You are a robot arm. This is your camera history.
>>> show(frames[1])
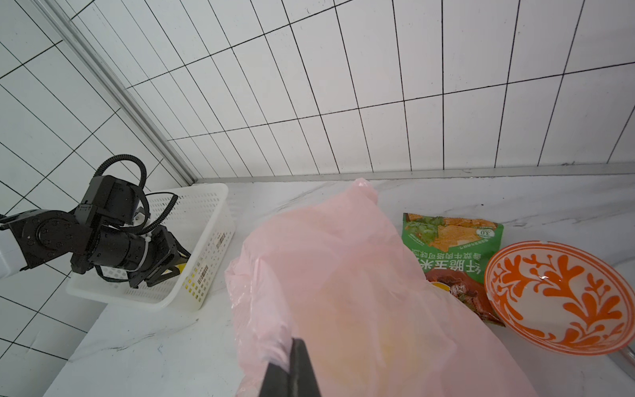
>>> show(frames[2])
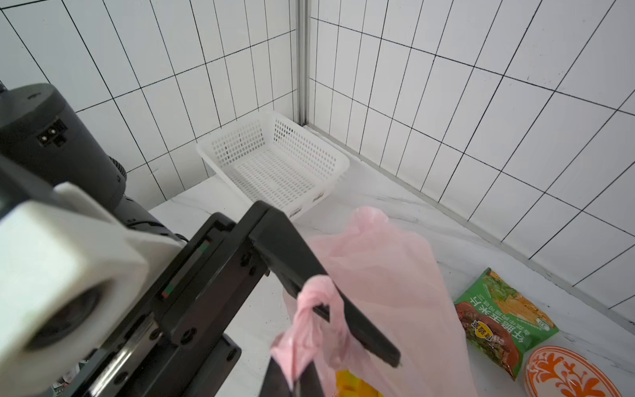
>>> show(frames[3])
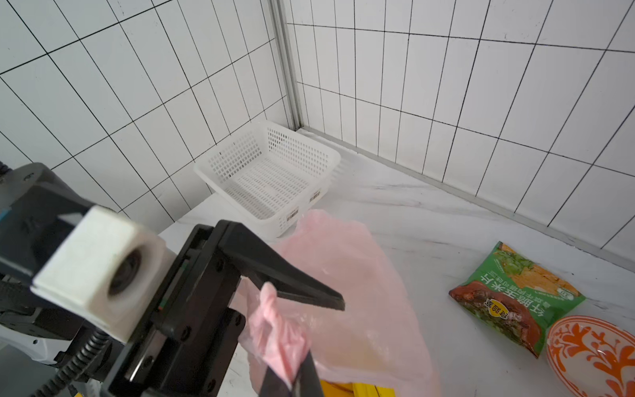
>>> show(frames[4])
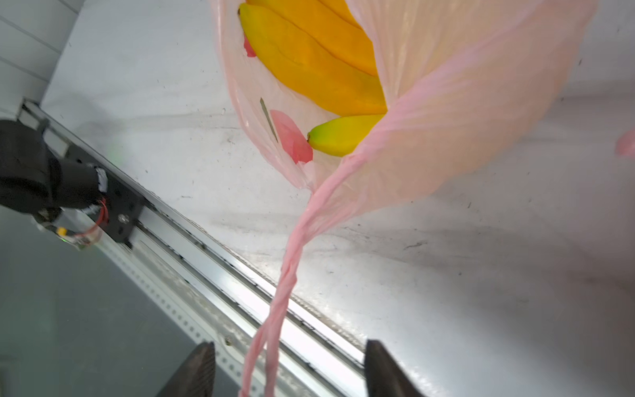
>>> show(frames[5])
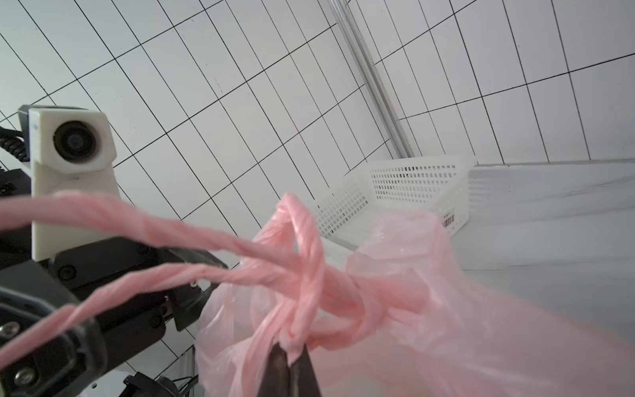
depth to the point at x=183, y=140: 58.7 centimetres.
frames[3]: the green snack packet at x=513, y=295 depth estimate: 46.7 centimetres.
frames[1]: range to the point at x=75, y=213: 35.5 centimetres.
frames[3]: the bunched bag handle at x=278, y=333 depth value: 8.5 centimetres.
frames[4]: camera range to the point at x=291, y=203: 28.7 centimetres.
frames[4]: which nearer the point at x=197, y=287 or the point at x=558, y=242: The point at x=558, y=242.
